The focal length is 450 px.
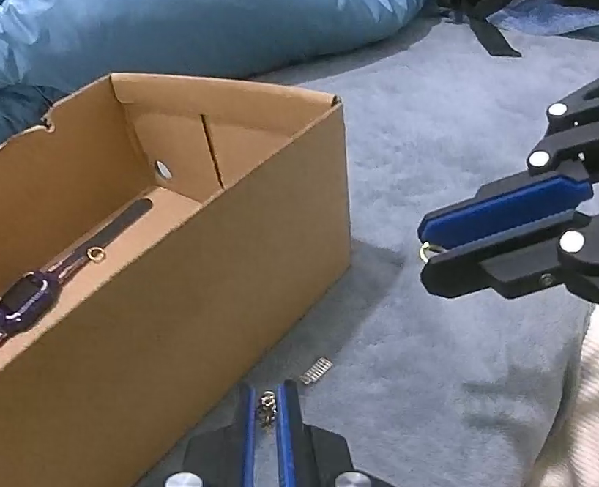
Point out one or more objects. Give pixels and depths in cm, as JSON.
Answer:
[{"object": "blue quilt", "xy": [112, 17], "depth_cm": 42.2}, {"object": "cardboard box", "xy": [185, 310], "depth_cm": 17.3}, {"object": "grey bed", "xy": [405, 149], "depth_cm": 39.5}]

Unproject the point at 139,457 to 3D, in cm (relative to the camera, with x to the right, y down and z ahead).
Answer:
(-7.3, 9.9, 18.2)

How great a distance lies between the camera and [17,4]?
15.82 inches

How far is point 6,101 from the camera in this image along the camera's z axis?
0.53m

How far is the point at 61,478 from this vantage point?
145 mm

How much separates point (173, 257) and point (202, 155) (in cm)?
17.6

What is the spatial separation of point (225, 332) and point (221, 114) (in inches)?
5.70

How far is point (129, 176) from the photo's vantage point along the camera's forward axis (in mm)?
373

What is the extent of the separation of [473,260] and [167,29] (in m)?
0.45

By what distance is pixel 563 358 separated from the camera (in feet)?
0.71

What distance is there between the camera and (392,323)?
247 millimetres

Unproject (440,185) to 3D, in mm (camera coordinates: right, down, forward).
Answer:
(113, -48, 348)

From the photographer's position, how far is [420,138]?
0.41m

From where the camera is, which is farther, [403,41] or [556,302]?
[403,41]

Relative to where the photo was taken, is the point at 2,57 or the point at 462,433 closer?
the point at 462,433

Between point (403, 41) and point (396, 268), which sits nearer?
point (396, 268)

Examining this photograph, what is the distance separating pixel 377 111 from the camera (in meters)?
0.45

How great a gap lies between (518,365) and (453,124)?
0.28 m
